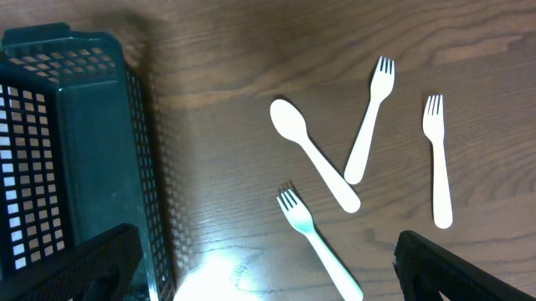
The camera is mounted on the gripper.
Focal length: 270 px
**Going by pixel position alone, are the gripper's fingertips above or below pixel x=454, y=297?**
above

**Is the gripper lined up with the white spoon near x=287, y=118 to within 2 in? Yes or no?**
yes

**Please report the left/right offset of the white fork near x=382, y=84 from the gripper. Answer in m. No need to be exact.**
right: 0.14 m

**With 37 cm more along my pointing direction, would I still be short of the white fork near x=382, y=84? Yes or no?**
no

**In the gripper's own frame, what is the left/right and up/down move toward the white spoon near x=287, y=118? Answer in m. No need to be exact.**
right: 0.02 m and down: 0.03 m

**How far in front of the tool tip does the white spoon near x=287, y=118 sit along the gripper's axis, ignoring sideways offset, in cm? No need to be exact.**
roughly 23 cm

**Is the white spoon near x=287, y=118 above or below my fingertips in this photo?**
above

